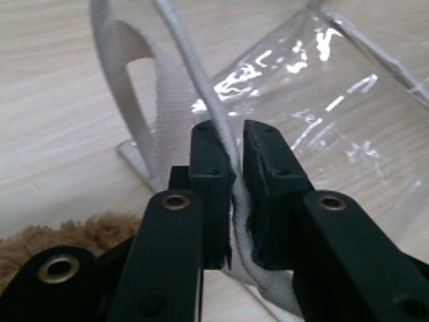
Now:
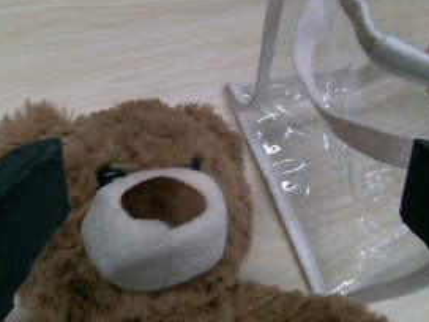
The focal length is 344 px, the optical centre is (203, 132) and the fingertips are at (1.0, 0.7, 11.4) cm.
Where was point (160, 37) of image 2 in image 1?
[94, 81]
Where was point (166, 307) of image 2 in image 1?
out of view
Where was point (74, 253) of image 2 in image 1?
out of view
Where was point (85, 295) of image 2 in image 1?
out of view
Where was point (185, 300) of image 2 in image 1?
out of view
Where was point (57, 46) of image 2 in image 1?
out of view
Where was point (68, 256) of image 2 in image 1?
out of view
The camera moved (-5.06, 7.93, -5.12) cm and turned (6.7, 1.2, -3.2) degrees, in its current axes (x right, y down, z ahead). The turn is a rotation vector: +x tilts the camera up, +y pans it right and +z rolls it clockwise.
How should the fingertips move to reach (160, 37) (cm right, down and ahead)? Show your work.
In image 1: (94, 81)
Lens distortion: small
Corrected for the turn = (94, 81) rotated by (-6.7, -1.2, 3.2) degrees = (89, 115)
Shift in y = 115 - 37 = 78 px
Pixels from centre = 115 - 132 = -17 px
Depth = (focal length * move down - pixels from centre * move ahead) / shift = (344 * 7.93 - (-17) * (-5.12)) / 78 = (2727.92 - 87.04) / 78 = 2640.88 / 78 = 33.9 cm
Right of the camera = (x - centre x) * depth / focal length = (160 - 203) * 33.9 / 344 = -4.2 cm
Down from the camera = (y - centre y) * depth / focal length = (37 - 132) * 33.9 / 344 = -9.4 cm
Offset = (right, down, depth) - fingertips = (-4.2, -9.4, 33.9) - (1.0, 0.7, 11.4) = (-5.2, -10.1, 22.5) cm
Between the fingers? no
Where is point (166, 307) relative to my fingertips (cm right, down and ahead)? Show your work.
In image 1: out of view, so can't triangulate
Depth by eye ~ 15.7 cm
Right of the camera = (x - centre x) * depth / focal length = (166 - 203) * 15.7 / 344 = -1.7 cm
Down from the camera = (y - centre y) * depth / focal length = (307 - 132) * 15.7 / 344 = 8.0 cm
Offset = (right, down, depth) - fingertips = (-1.7, 8.0, 15.7) - (1.0, 0.7, 11.4) = (-2.7, 7.3, 4.3) cm
Between the fingers? no
